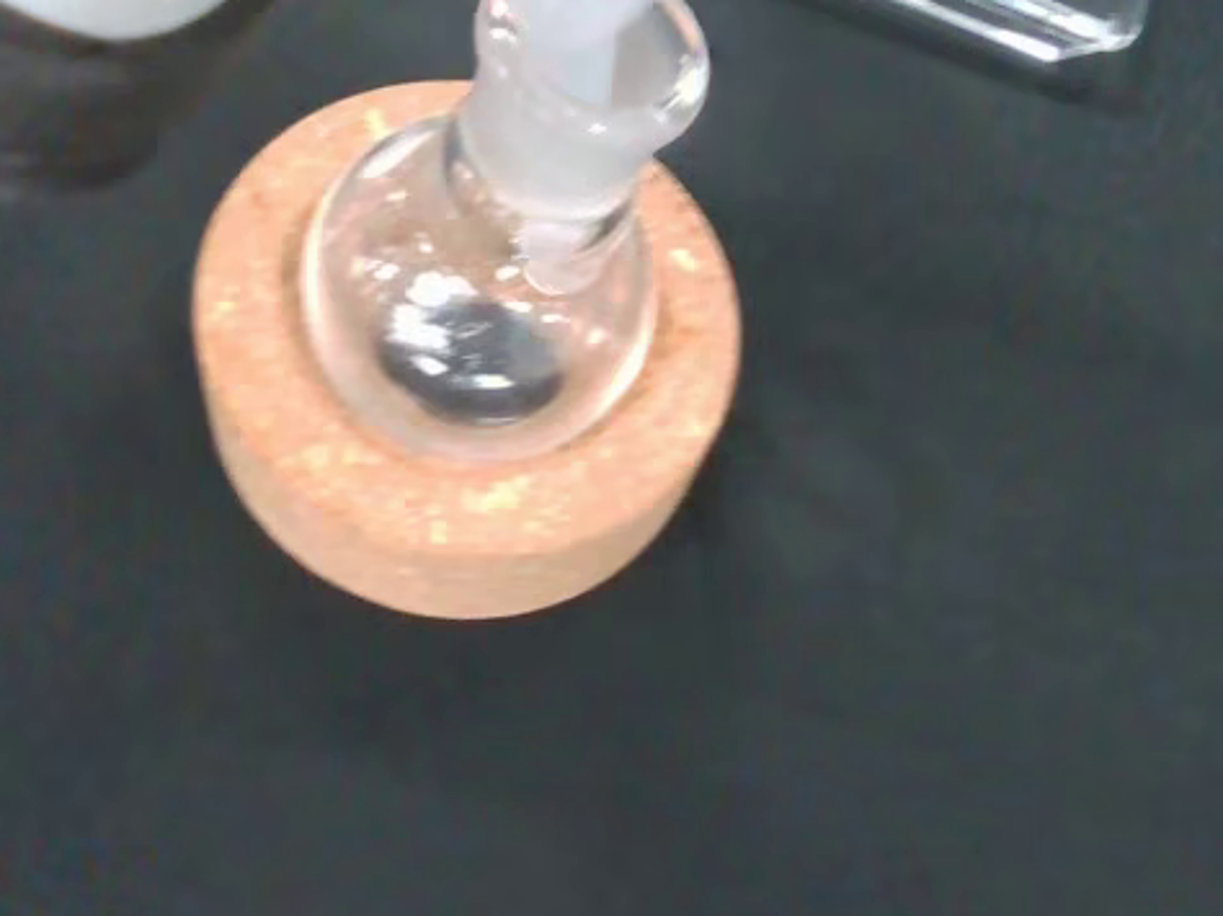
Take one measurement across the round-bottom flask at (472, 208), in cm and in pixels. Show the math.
Real size ≈ 4.2 cm
Endpoints: (341, 180), (641, 245)
Apparent size = sqrt((641 - 341)^2 + (245 - 180)^2) = 307 px
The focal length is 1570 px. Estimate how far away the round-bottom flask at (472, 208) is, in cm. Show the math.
Distance from the camera = focal length * real size / apparent size = 1570 * 4.2 / 307 = 21.5 cm
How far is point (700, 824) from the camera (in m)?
0.235
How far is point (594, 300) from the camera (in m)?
0.219
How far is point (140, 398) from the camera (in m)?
0.242
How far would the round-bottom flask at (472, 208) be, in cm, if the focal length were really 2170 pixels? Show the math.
Distance from the camera = focal length * real size / apparent size = 2170 * 4.2 / 307 = 29.7 cm
